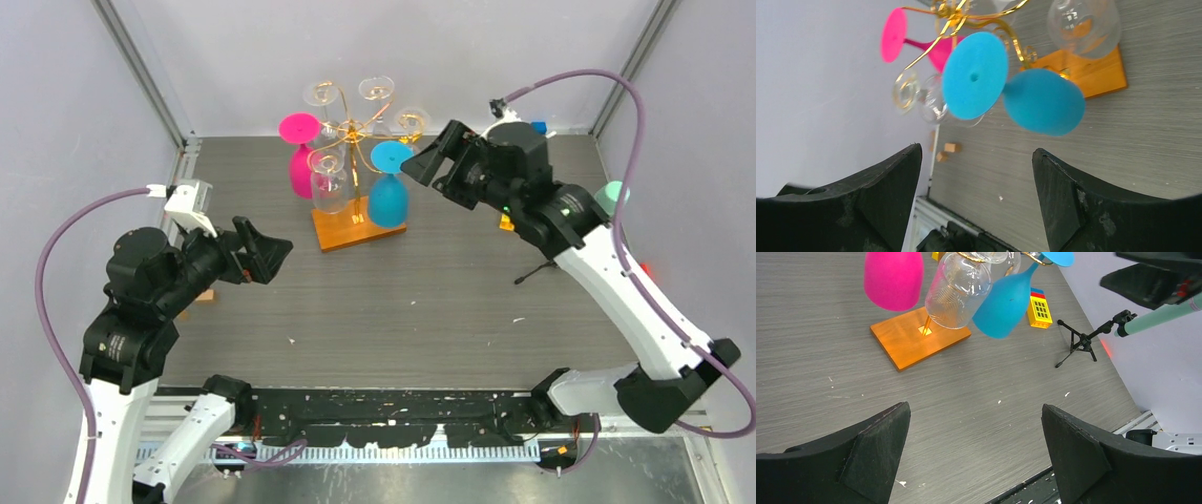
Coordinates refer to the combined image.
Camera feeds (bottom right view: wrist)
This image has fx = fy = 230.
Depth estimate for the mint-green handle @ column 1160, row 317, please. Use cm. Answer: 48.2 cm
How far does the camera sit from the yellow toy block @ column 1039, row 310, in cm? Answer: 72.1 cm
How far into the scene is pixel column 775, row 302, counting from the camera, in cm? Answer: 45.7 cm
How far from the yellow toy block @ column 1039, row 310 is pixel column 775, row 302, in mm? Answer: 665 mm
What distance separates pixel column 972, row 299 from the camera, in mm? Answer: 264 mm
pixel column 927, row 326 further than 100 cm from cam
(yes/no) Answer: no
